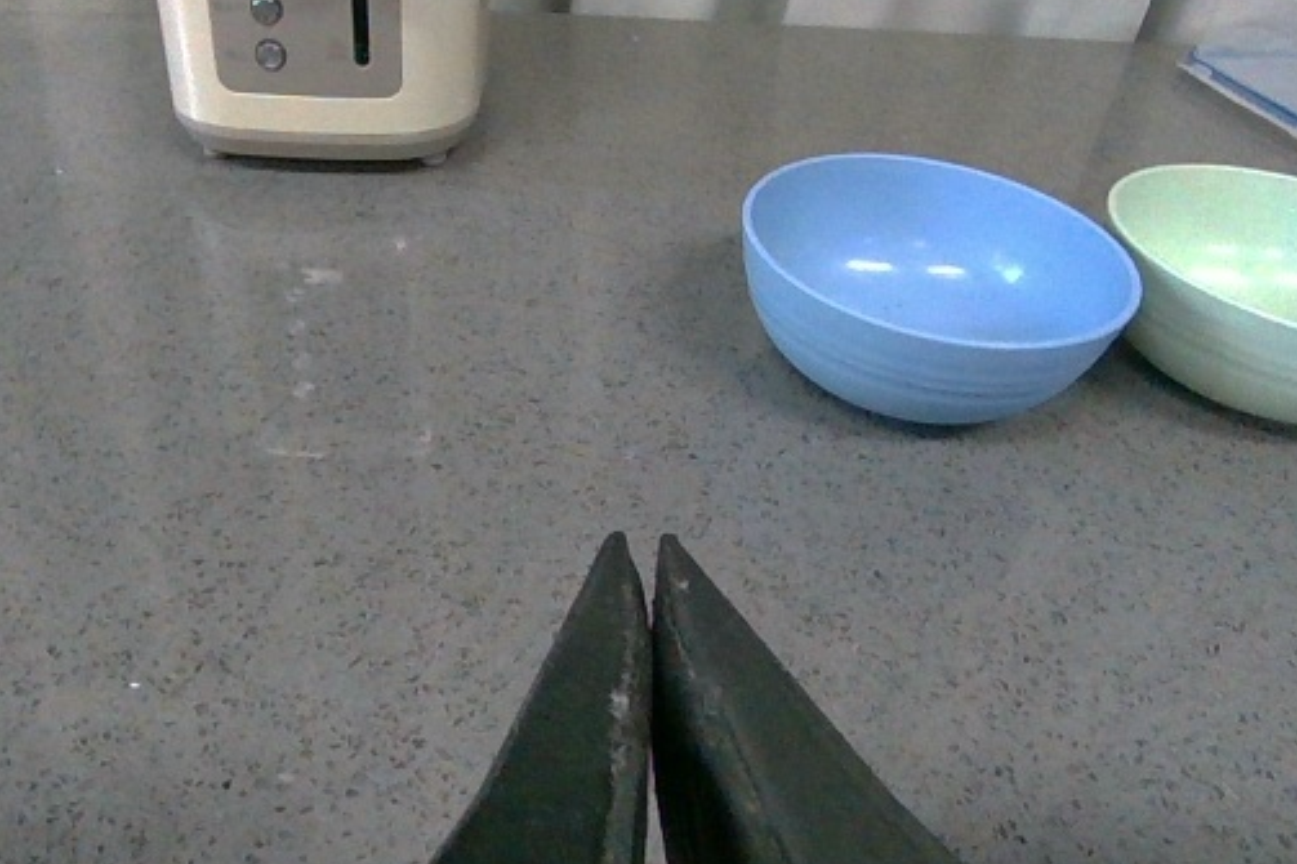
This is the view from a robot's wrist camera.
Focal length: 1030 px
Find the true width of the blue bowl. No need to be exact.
roughly 12 centimeters
